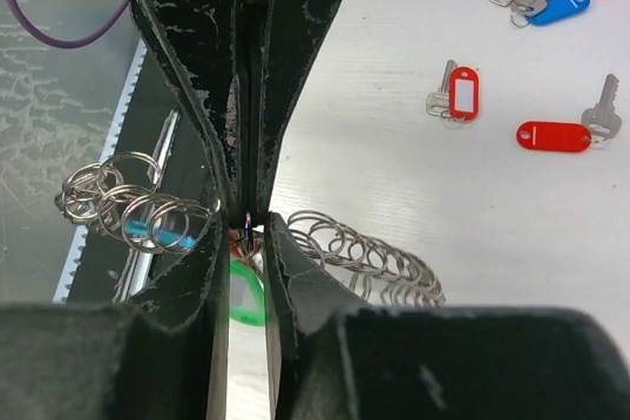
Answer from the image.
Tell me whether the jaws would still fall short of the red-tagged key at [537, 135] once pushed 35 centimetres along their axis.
nope

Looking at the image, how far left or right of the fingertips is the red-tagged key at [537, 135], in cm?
right by 21.3 centimetres

